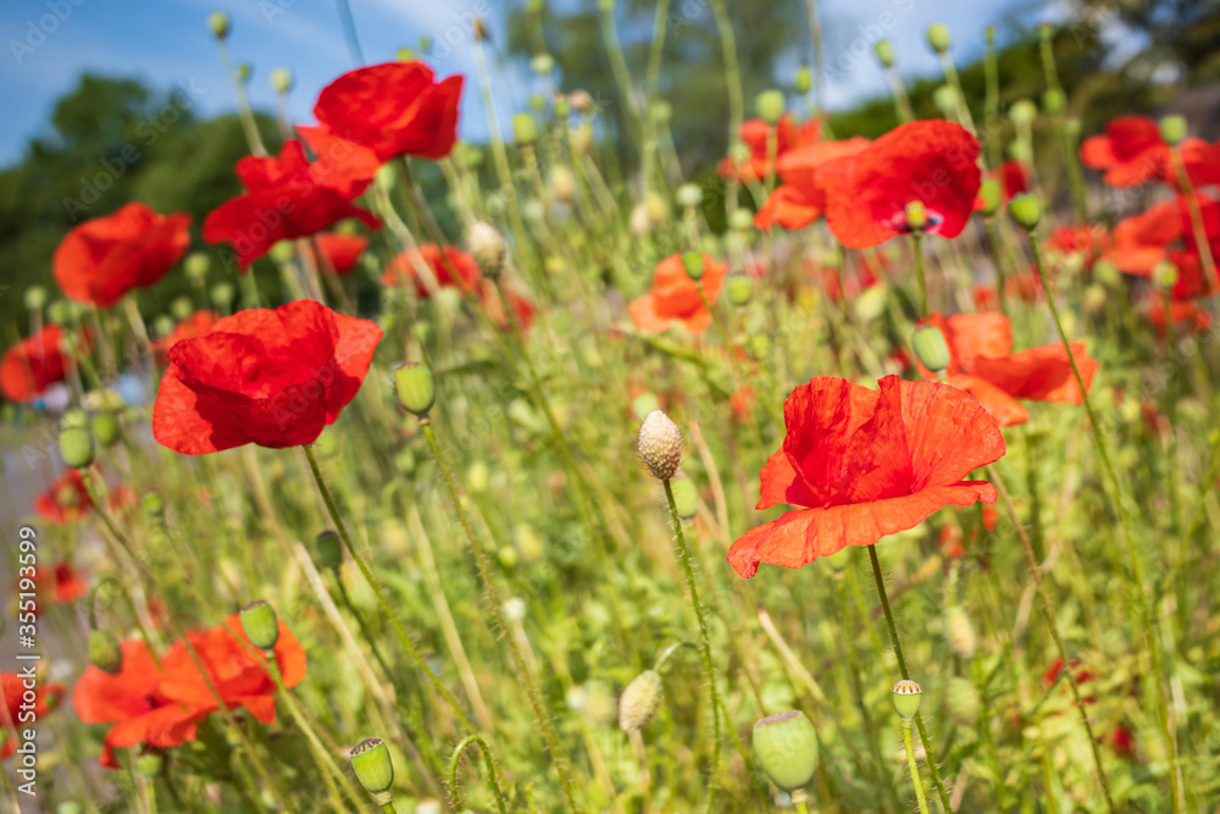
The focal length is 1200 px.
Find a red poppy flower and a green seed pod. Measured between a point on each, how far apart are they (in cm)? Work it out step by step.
Red poppy flower: at (865, 466), depth ≈ 26.2 cm
Green seed pod: at (787, 749), depth ≈ 24.4 cm
Difference in the image plane ≈ 6.0 cm
Depth difference = 26.2 - 24.4 = 1.8 cm
Distance = √(difference in the image plane² + depth difference²) = √(6.0² + 1.8²) = 6.3 cm
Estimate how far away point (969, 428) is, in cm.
25.7
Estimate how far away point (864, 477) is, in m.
0.259
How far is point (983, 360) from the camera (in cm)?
34.3
